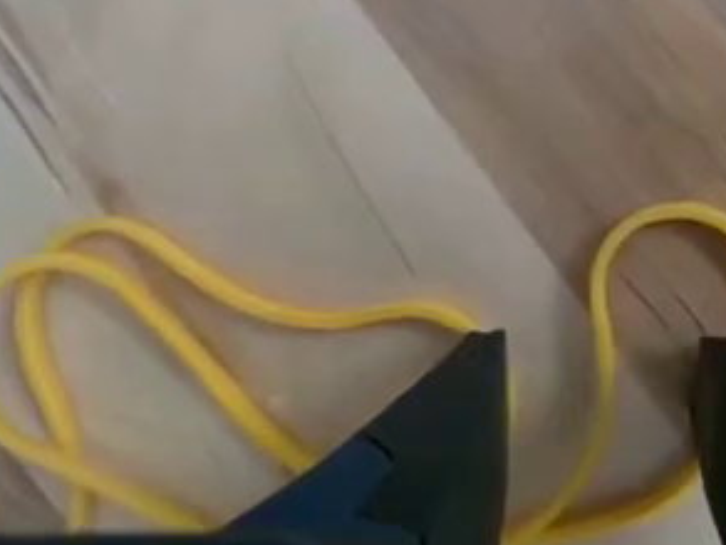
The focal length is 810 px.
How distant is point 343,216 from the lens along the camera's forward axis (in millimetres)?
98

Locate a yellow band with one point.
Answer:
[241,291]

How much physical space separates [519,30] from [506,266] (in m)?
0.027

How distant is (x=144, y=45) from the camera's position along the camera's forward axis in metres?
0.101

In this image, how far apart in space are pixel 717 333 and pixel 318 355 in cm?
4.7

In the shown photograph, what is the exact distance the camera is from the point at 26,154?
10.8 cm

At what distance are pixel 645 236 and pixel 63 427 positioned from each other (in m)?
0.075

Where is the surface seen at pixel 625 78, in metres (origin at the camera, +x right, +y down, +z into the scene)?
(0.029, -0.022, 0.085)

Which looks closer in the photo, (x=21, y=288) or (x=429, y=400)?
(x=429, y=400)

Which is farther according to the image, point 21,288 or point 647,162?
point 21,288

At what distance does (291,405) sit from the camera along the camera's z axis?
0.101m

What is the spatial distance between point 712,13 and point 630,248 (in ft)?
0.091

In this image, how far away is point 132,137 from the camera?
0.104 meters

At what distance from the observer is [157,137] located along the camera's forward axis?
0.103 meters

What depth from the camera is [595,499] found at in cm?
9.7

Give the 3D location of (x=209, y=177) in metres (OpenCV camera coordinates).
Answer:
(-0.018, -0.012, 0.102)

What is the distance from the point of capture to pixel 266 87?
9.8 centimetres
